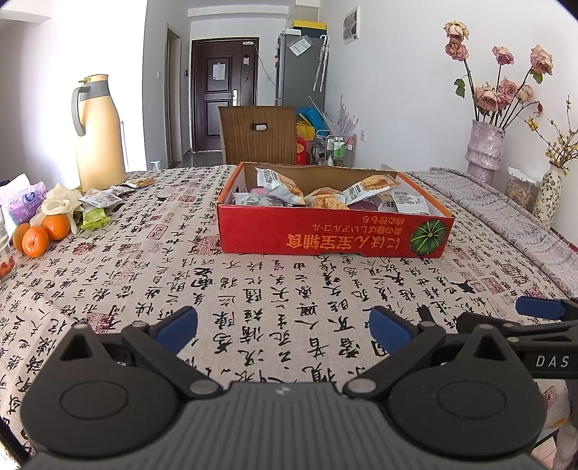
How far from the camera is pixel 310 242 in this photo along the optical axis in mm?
340

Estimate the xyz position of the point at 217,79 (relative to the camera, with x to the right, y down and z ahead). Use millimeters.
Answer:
(-1133, -2761, 3896)

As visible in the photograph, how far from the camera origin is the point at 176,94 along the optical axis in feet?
10.797

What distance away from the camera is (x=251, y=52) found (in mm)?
3721

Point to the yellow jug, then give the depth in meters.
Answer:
(97,133), 0.505 meters

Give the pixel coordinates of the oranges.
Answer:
(41, 233)

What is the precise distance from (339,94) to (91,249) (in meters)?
2.599

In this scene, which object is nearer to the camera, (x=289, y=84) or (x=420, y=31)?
(x=420, y=31)

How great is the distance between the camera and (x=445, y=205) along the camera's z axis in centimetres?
57.3

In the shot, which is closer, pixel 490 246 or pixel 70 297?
pixel 70 297

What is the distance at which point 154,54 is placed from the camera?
2.185 metres

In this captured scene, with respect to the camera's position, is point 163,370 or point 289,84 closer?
point 163,370

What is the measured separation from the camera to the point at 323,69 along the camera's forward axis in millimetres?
2609

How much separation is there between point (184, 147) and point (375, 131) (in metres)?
3.092

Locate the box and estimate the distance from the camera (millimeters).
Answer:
(278, 184), 348 millimeters

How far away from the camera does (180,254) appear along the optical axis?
0.341m

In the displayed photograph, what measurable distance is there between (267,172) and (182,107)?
411.2 cm

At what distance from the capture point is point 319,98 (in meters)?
2.785

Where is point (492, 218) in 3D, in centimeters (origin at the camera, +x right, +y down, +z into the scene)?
(49.6, -5.5, 50.1)

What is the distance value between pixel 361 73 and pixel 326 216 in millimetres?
2024
